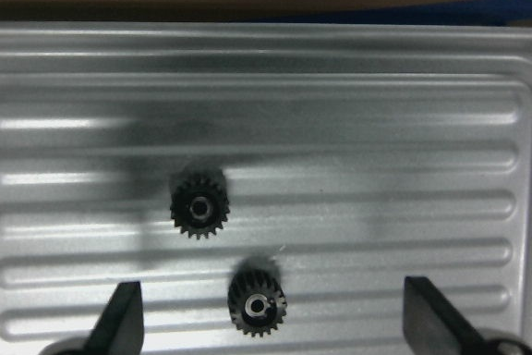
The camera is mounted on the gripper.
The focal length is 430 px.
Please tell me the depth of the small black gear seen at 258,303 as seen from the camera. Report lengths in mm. 163
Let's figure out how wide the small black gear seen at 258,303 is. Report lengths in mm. 22
